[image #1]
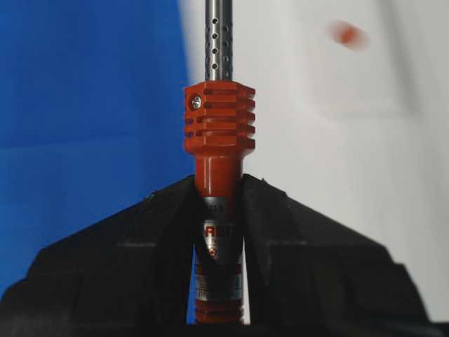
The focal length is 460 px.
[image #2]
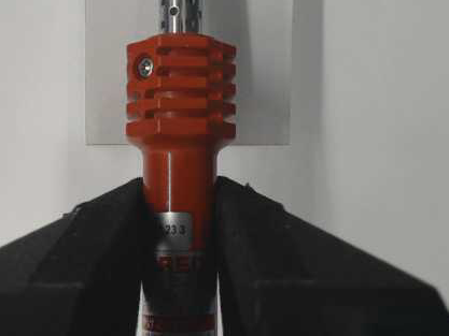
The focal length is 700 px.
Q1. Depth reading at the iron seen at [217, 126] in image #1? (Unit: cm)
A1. The iron seen at [217, 126] in image #1 sits about 14.5 centimetres away.

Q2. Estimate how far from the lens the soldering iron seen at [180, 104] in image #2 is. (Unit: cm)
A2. About 14.6 centimetres from the camera.

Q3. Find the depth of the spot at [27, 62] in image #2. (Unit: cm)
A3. It's 19.1 centimetres away.

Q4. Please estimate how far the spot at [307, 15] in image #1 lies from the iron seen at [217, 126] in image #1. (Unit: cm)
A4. They're about 22.0 centimetres apart.

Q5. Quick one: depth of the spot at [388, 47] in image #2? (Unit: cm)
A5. Close to 20.9 centimetres.

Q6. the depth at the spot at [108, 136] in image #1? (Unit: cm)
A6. Looks like 33.6 centimetres.

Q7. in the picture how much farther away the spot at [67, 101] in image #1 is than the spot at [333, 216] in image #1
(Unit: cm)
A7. Roughly 5.7 centimetres farther from the camera.

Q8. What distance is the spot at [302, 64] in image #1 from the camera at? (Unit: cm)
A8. Roughly 32.3 centimetres from the viewpoint.

